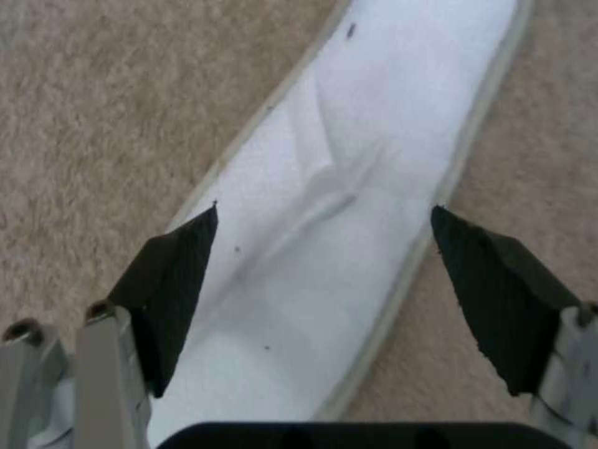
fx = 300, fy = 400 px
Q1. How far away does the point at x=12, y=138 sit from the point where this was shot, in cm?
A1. 18 cm from the camera.

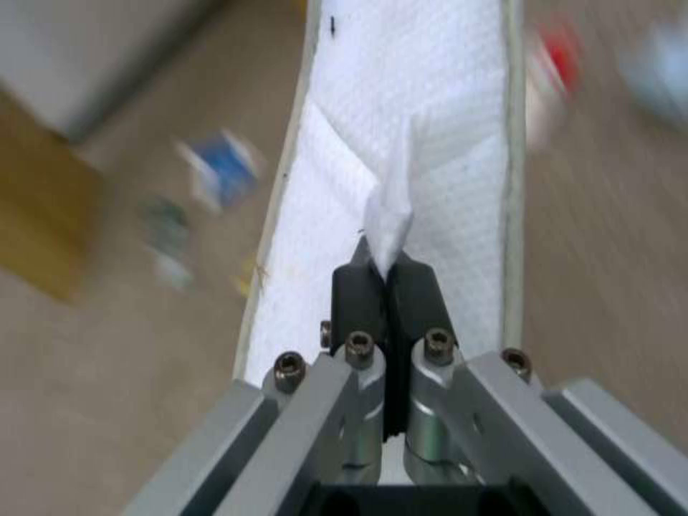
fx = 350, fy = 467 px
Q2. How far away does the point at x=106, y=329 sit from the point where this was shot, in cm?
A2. 62 cm from the camera.

